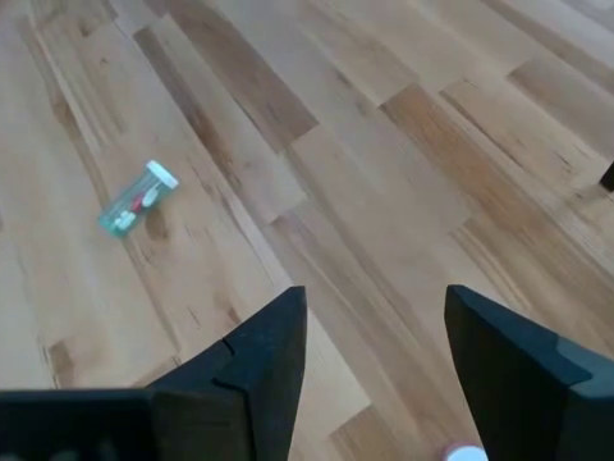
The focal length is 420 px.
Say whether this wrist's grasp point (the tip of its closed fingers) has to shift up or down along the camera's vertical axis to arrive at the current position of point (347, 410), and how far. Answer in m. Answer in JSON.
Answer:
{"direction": "down", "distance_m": 0.090}

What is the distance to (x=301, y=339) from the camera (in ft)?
0.305

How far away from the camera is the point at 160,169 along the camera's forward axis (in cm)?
33.5

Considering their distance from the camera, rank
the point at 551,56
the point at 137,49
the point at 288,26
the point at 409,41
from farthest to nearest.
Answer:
the point at 137,49 → the point at 288,26 → the point at 409,41 → the point at 551,56

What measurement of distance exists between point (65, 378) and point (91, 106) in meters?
0.249

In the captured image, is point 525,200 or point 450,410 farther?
point 525,200

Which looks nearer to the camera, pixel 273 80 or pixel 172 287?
pixel 172 287

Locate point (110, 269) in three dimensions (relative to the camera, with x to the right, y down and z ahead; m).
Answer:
(-0.150, 0.030, 0.332)

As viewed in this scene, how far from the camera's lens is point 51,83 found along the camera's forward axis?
441 millimetres

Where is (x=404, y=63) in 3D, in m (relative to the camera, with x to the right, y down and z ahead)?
(0.082, -0.140, 0.339)

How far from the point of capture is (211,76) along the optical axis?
1.274 ft

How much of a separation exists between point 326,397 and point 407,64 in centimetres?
26.5

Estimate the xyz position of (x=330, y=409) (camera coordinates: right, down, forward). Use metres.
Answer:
(0.015, 0.109, 0.251)

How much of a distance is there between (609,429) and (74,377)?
1.098ft

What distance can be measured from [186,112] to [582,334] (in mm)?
351

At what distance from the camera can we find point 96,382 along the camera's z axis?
0.298 meters

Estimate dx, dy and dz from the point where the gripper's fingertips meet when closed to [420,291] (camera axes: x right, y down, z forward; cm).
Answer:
(5.4, 2.1, 15.7)

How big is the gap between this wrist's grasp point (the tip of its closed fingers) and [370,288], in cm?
16.9

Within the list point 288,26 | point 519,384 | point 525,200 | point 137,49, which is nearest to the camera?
point 519,384

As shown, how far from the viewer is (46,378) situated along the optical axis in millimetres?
309

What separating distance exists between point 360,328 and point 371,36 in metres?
0.253

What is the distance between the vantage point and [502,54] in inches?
12.54

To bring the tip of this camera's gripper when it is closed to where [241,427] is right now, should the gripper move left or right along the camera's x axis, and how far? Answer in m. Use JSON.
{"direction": "left", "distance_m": 0.029}

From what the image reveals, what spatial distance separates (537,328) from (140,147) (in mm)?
366

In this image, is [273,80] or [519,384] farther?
[273,80]

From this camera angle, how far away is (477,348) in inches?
3.26

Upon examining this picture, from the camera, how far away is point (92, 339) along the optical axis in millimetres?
312
